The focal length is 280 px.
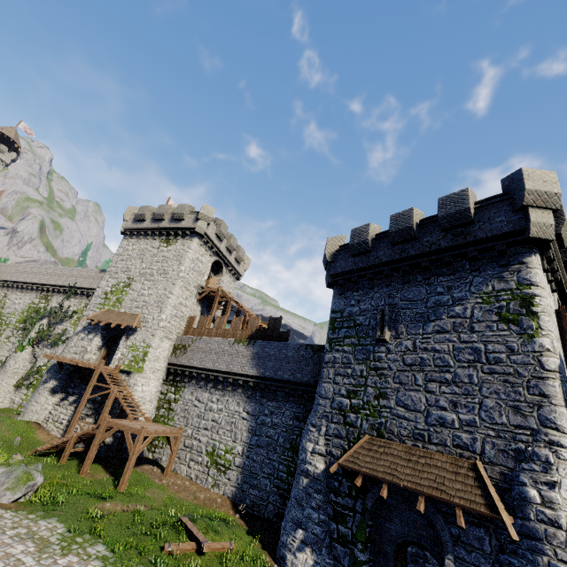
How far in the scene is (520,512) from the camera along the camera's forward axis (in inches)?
327

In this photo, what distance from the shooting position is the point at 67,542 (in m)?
10.5

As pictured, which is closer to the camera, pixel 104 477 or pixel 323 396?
pixel 323 396

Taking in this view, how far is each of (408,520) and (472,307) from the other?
854 centimetres

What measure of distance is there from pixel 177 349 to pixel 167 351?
1.02 meters

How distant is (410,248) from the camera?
14.6m

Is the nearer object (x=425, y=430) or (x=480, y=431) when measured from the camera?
(x=480, y=431)

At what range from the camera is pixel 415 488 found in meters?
9.77

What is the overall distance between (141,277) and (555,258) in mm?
30172

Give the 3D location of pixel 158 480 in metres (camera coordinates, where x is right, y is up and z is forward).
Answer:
(-8.03, -12.62, 18.16)

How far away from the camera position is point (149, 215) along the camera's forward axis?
103 feet

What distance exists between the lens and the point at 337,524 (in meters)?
11.9

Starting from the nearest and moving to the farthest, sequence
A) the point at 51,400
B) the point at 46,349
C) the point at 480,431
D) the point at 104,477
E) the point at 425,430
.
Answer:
the point at 480,431
the point at 425,430
the point at 104,477
the point at 51,400
the point at 46,349

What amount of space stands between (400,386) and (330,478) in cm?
533

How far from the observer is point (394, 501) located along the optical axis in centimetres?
1120

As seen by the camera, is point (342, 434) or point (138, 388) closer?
point (342, 434)

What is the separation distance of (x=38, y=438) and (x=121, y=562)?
1682 cm

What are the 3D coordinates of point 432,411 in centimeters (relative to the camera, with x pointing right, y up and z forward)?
(590, -506, 1120)

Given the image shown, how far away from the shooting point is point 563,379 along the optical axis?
929cm

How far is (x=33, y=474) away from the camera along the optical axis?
13.6 meters

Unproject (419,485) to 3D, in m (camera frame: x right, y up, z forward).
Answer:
(4.73, -7.01, 9.86)

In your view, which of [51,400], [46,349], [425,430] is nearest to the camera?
[425,430]

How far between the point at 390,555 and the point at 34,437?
986 inches
